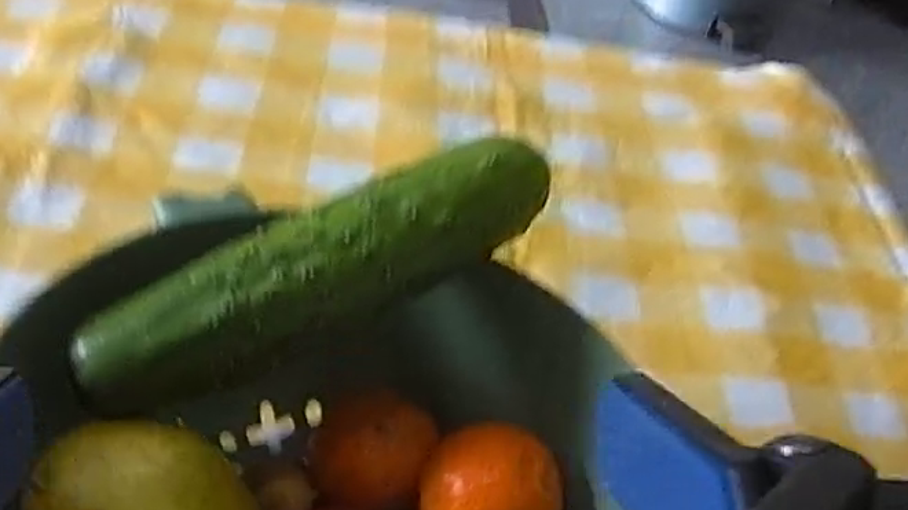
If this photo were mirrored left to right, would the cucumber end up on the right half?
Options: yes | no
Answer:
yes
Which way should the camera pan to bring the cucumber to the centre of the view, left or right?
Options: right | left
Answer:
left
